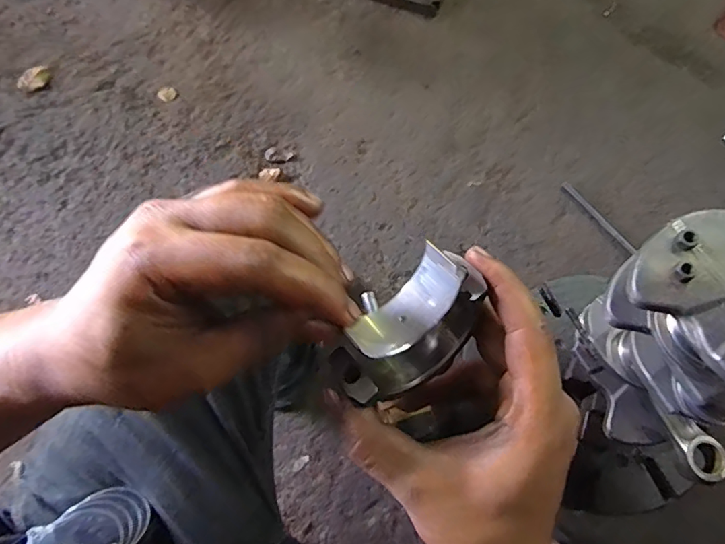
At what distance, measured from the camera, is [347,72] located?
1.131 meters

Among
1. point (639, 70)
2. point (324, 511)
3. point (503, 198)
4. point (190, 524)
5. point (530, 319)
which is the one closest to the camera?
point (530, 319)

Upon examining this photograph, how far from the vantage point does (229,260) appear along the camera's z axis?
0.186 m

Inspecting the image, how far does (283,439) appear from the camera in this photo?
0.835 meters

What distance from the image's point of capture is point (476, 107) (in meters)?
1.066

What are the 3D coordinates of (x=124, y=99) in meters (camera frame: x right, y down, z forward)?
(-0.495, -0.363, 1.112)

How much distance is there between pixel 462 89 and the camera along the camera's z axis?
109.1cm

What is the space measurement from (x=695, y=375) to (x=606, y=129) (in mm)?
793

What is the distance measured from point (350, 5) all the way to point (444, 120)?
1.321ft

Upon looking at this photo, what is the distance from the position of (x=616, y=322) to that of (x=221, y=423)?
336 mm

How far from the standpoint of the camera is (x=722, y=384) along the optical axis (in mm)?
368

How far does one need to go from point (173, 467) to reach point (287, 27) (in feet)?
3.478

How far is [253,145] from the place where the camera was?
1.062m

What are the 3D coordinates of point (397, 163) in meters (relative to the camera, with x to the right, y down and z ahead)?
(0.074, -0.221, 1.028)

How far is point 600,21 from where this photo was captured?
115.1 cm

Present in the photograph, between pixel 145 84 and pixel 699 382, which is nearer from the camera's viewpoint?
pixel 699 382

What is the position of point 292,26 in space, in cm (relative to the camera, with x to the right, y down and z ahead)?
(-15.8, -56.9, 118.7)

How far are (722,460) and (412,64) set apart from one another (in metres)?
0.971

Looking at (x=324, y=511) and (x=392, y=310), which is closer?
(x=392, y=310)

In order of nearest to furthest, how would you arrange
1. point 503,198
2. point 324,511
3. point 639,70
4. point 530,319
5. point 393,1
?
point 530,319 → point 324,511 → point 503,198 → point 639,70 → point 393,1

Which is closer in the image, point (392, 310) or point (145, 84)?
point (392, 310)

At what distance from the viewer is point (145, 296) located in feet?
0.631

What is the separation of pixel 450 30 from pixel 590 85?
345 millimetres
